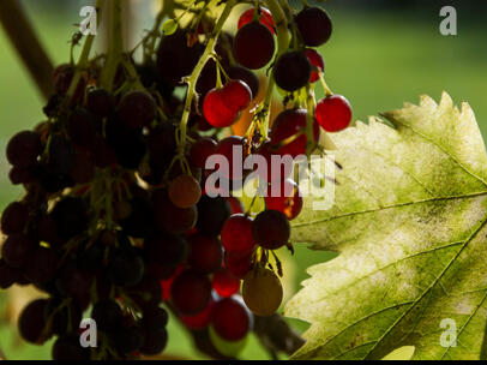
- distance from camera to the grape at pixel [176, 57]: 0.344 meters
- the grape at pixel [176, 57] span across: 0.016 meters
